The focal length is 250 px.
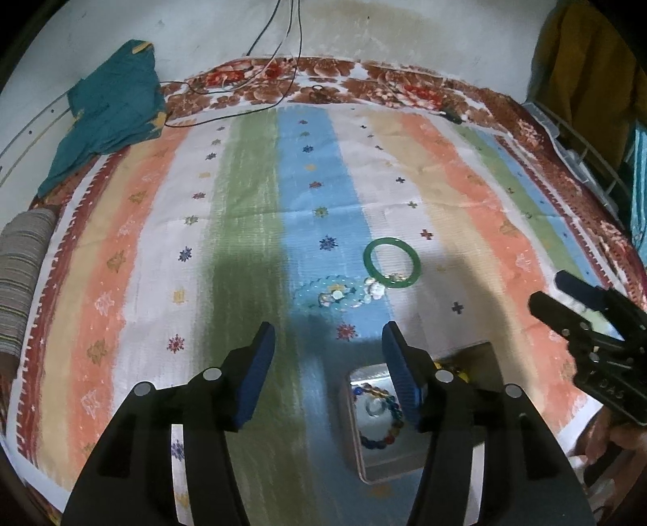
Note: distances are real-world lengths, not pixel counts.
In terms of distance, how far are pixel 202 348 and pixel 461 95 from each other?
43.16 inches

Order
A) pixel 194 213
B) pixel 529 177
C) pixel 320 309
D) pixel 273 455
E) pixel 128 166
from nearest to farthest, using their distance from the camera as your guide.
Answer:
pixel 273 455
pixel 320 309
pixel 194 213
pixel 128 166
pixel 529 177

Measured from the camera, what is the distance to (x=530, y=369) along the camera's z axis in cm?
22.7

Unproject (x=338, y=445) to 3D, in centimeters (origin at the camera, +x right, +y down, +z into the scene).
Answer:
(1.0, 16.3, 18.4)

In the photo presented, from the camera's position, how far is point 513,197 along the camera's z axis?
442mm

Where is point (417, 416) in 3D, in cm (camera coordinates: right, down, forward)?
(2.7, 4.6, 6.3)

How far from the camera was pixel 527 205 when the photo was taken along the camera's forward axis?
0.438m

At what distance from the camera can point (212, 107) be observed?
540mm

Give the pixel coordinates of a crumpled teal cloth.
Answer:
(113,113)

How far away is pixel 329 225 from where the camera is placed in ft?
1.093

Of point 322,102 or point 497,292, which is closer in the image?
point 497,292

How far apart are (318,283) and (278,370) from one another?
10.9 cm

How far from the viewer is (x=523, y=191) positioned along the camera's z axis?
47.2 cm

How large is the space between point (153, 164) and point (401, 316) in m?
0.534

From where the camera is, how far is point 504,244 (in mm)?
347

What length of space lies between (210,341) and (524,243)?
1.702ft

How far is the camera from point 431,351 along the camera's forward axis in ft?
0.814

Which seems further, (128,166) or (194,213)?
(128,166)
